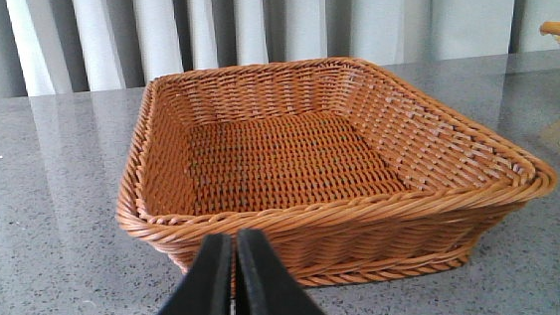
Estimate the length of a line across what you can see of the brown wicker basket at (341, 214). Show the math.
True size ≈ 24.2 cm
Opposite edges: (120, 185), (535, 157)
Apparent size = sqrt((535 - 120)^2 + (185 - 157)^2) = 416 px
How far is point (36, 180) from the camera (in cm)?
46.2
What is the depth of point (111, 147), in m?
0.53
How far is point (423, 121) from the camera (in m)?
0.39
